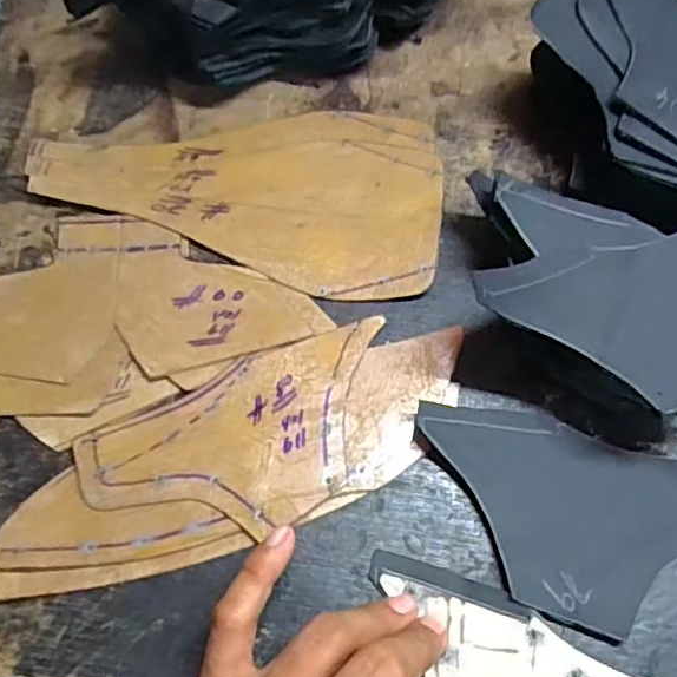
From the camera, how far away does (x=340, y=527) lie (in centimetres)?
27.9

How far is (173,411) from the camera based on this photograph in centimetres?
29.7

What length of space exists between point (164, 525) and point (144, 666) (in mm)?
55

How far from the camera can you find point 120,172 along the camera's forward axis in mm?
348

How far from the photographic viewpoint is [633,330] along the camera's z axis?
0.266 metres

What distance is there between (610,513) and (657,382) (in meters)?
0.062

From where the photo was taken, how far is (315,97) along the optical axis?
14.70 inches

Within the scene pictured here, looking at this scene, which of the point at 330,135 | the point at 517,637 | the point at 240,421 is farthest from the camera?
the point at 330,135

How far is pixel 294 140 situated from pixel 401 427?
169mm

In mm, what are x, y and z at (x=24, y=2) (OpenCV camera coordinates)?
(-185, -197, 403)

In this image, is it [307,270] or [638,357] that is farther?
[307,270]

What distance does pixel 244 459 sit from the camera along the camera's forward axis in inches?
11.26

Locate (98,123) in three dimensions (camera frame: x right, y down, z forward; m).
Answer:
(-0.130, -0.116, 0.367)

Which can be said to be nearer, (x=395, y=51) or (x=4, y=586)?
(x=4, y=586)

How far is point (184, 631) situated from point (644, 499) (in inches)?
7.92

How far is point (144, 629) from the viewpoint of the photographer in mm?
261

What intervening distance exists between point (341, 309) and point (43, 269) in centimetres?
14.9

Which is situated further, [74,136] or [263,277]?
[74,136]

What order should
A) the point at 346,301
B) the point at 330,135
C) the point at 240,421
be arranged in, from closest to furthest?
1. the point at 240,421
2. the point at 346,301
3. the point at 330,135

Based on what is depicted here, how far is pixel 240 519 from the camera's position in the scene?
0.275 metres

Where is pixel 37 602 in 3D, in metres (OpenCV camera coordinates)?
(-0.123, 0.108, 0.266)

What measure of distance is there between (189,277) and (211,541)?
12.8 centimetres

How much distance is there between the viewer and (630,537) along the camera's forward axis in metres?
0.270
